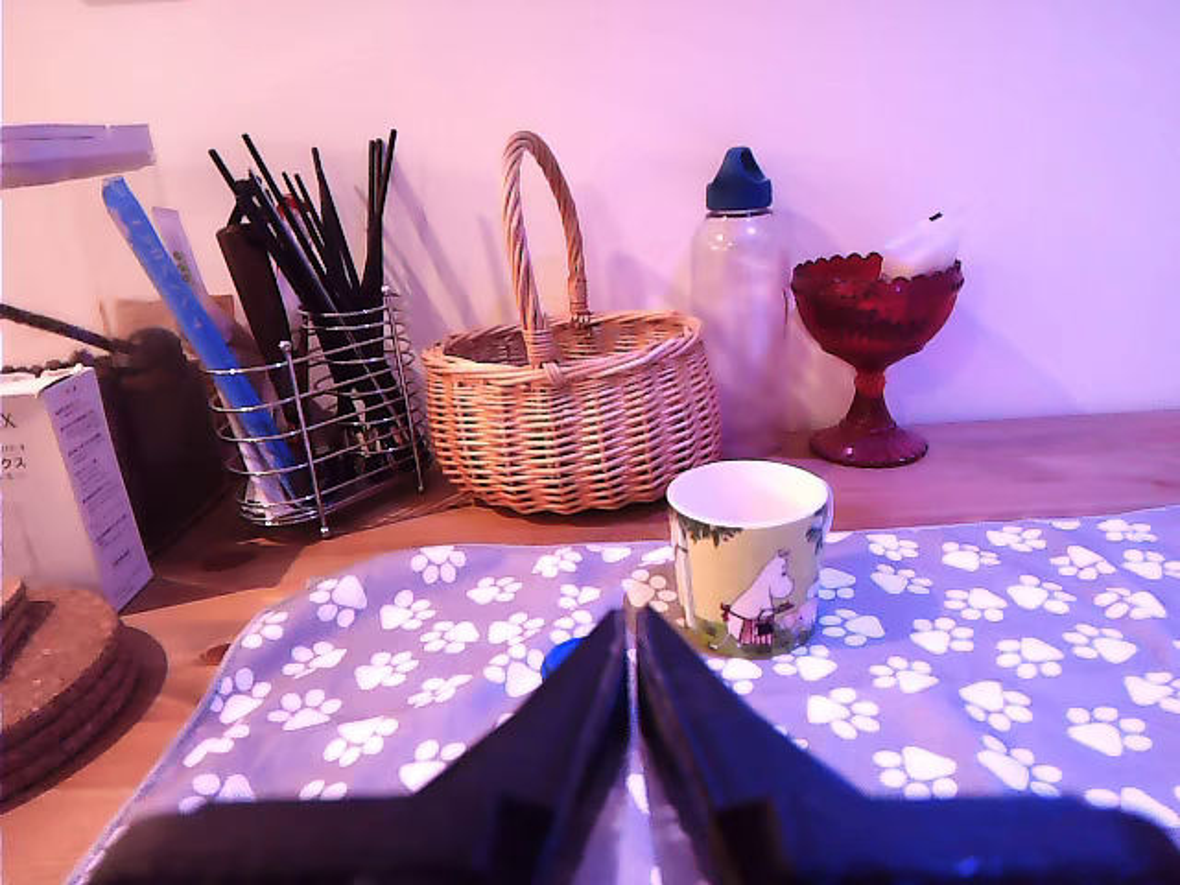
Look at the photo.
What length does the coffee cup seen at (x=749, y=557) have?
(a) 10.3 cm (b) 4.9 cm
a
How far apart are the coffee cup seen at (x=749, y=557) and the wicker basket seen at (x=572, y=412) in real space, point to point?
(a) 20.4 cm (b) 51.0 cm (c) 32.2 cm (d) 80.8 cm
a
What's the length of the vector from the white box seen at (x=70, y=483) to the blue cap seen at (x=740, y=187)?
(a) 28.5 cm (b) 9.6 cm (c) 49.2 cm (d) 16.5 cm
c
